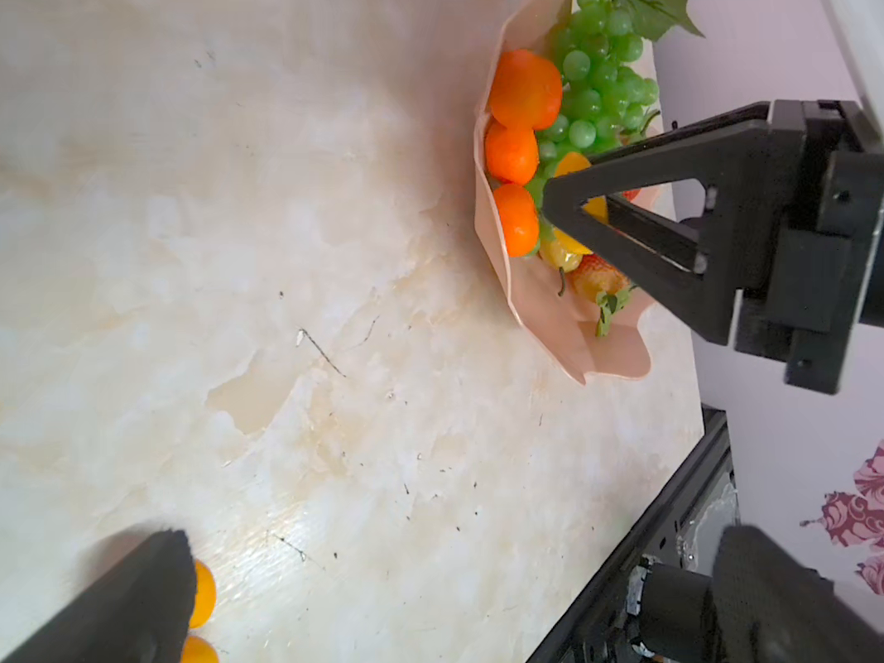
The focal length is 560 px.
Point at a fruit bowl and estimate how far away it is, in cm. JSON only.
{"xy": [559, 317], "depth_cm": 39.3}
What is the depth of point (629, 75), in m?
0.38
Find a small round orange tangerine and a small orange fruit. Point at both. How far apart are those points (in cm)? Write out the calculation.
Small round orange tangerine: pixel (516, 206), depth ≈ 33.8 cm
Small orange fruit: pixel (526, 89), depth ≈ 31.8 cm
Difference in the image plane ≈ 6.1 cm
Depth difference = 33.8 - 31.8 = 2.0 cm
Distance = √(difference in the image plane² + depth difference²) = √(6.1² + 2.0²) = 6.4 cm
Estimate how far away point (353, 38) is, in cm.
29.9
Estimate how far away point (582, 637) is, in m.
0.40
